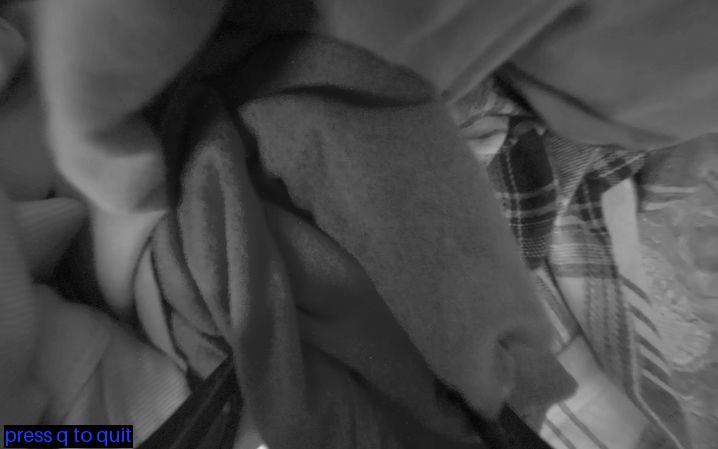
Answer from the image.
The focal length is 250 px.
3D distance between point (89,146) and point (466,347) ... 9.8 cm
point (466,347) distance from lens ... 6.3 cm
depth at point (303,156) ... 6.8 cm
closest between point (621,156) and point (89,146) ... point (89,146)
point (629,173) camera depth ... 9.7 cm
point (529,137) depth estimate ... 9.2 cm
